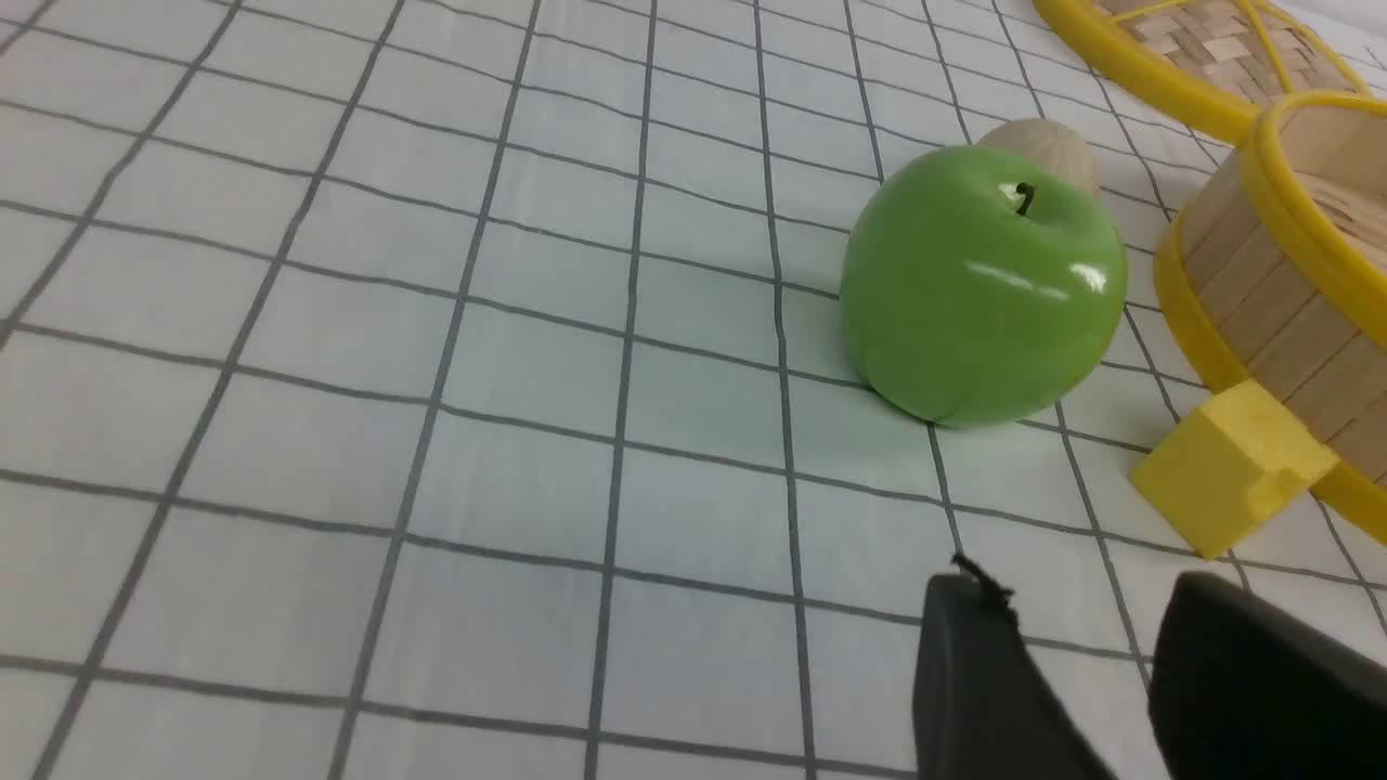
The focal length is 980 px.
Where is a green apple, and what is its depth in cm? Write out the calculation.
Pixel: (984, 269)
Endpoints: (856, 224), (1098, 360)
Size in pixels = √((1098 - 856)² + (360 - 224)²) = 278 px
True size ≈ 7.7 cm
Distance from the camera = focal length · true size / size in pixels = 980 · 7.7 / 278 = 27.1 cm
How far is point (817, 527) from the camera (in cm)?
25.8
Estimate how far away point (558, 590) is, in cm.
22.3
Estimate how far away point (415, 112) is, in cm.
32.6
